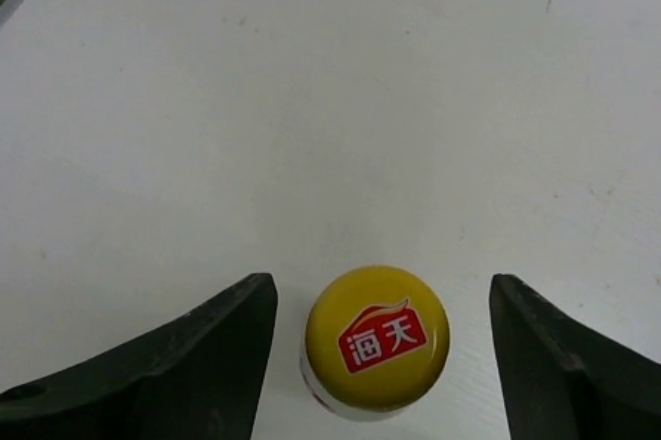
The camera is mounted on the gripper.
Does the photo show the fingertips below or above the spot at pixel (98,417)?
Above
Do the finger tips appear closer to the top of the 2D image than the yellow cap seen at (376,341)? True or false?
True
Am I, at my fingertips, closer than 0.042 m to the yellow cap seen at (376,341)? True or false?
True
